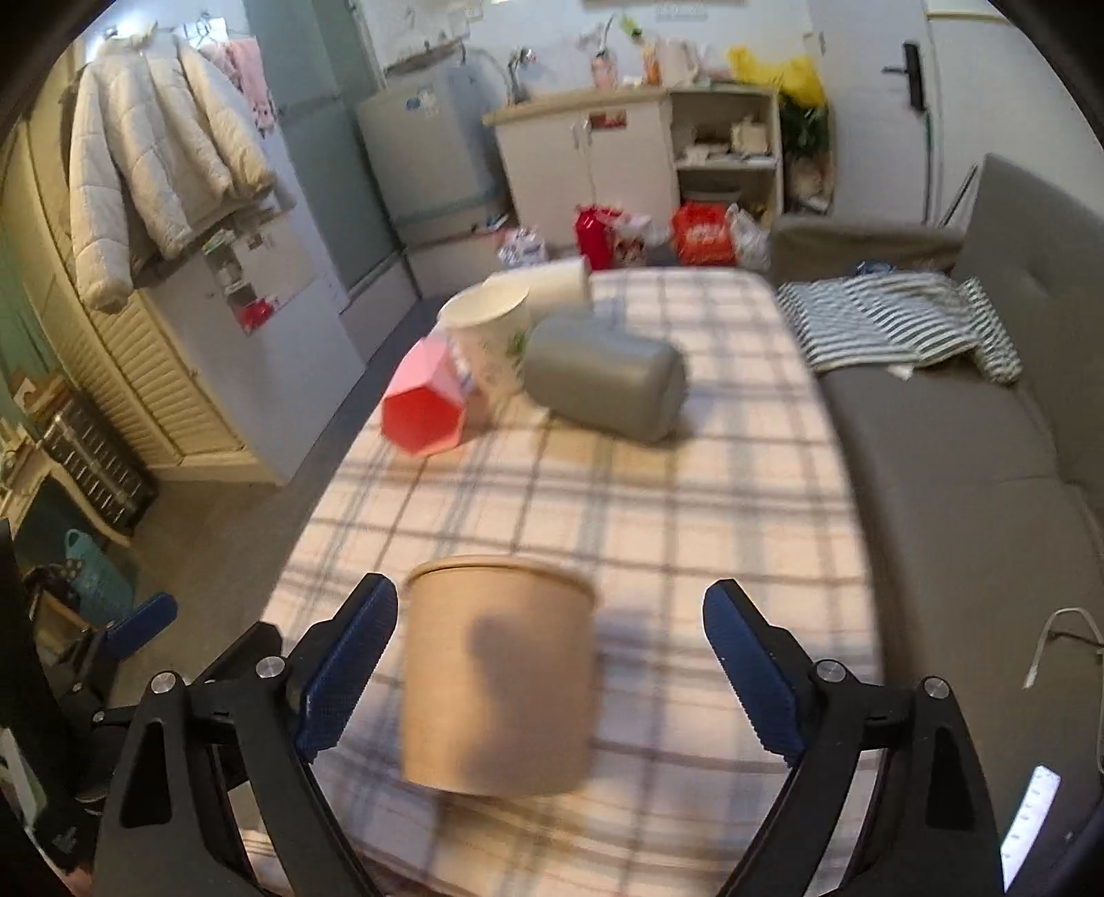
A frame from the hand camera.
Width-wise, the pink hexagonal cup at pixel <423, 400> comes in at 60 mm.
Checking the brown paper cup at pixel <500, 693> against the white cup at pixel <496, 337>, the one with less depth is the brown paper cup.
